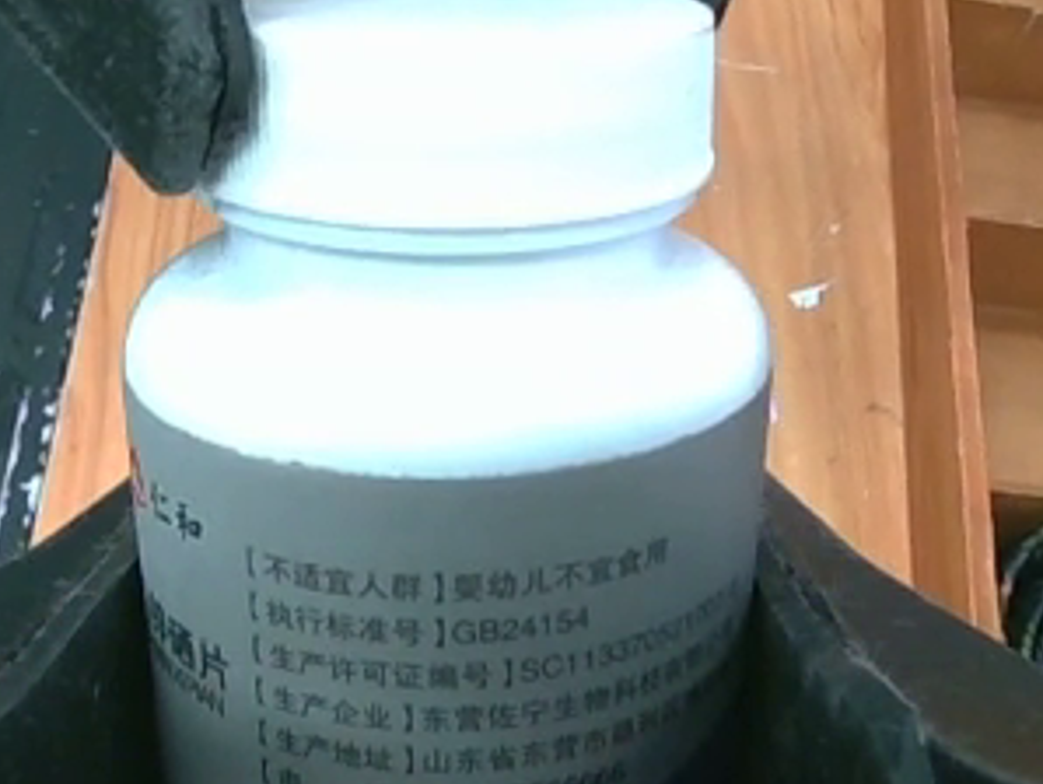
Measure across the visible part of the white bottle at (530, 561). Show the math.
Physical span ≈ 4.5 cm
Edge pixels: (141, 561), (754, 561)
Span in the image = 754 - 141 = 613 px
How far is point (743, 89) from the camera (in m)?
0.471
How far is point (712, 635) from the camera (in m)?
0.100
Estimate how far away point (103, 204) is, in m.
0.437
